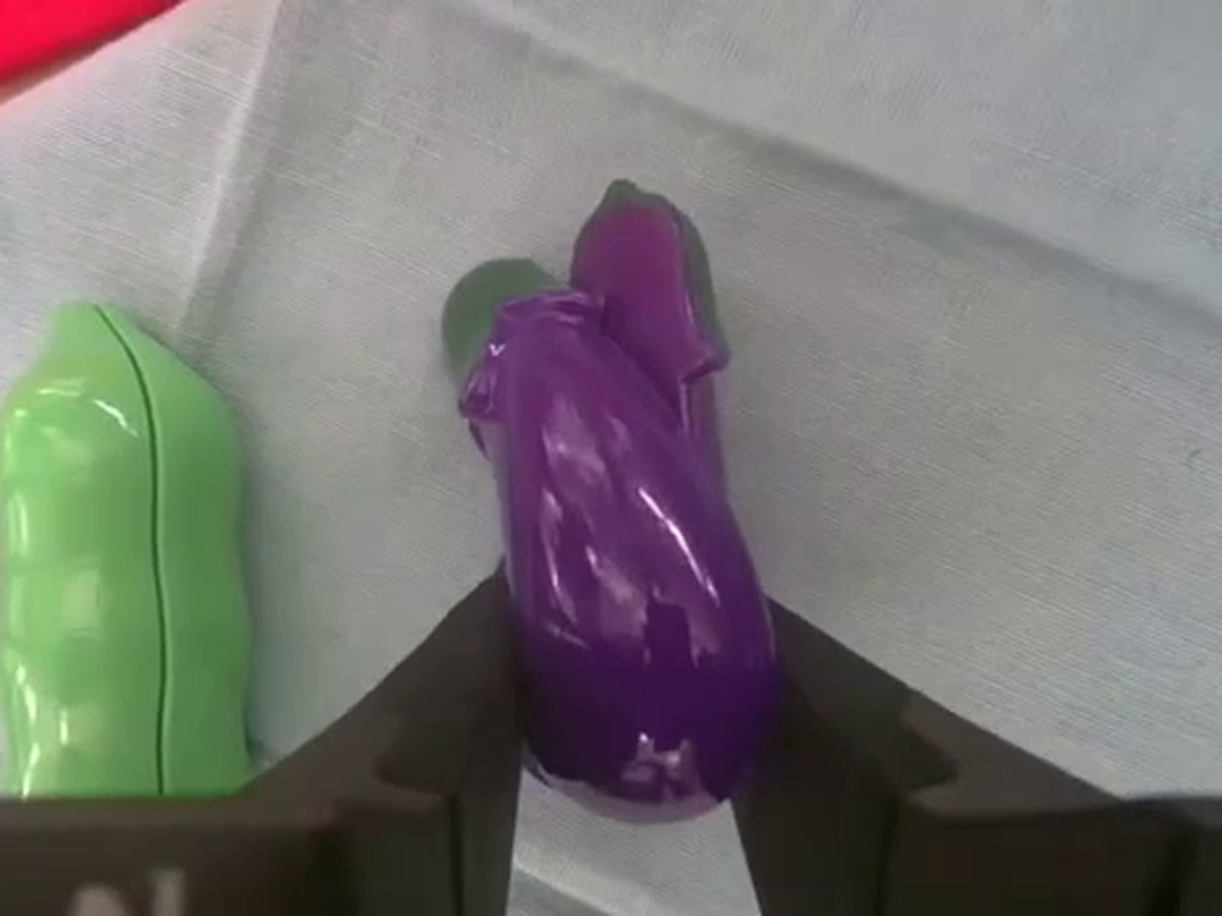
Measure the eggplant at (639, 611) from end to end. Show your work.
Actual size ≈ 6.4 cm
Edge pixels: (570, 262), (680, 814)
Apparent size = sqrt((680 - 570)^2 + (814 - 262)^2) = 563 px
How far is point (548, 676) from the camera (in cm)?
8.0
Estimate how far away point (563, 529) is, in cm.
8.0
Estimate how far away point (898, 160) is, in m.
0.110
